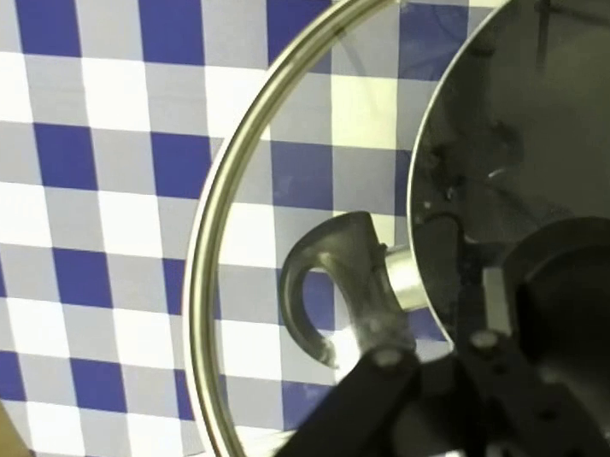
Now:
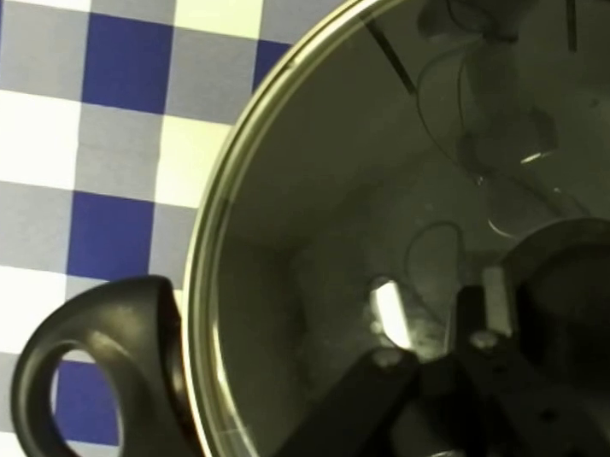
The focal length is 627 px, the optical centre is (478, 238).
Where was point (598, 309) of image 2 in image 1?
moved
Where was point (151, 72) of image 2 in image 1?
hidden
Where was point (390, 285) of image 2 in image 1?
hidden
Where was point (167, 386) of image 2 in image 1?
[379, 289]
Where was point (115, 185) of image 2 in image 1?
[301, 133]
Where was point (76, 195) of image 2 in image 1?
[273, 143]
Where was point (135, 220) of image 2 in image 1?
[319, 160]
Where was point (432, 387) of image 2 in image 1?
on the gripper
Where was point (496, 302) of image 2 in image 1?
on the gripper
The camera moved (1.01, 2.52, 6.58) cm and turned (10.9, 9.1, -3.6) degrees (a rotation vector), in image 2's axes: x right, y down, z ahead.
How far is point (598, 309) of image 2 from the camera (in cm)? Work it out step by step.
Same point in image 1: it moved, so can't triangulate
Depth ≈ 15.1 cm
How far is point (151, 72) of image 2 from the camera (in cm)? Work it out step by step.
Same point in image 1: hidden, so can't triangulate
Depth ≈ 30.8 cm
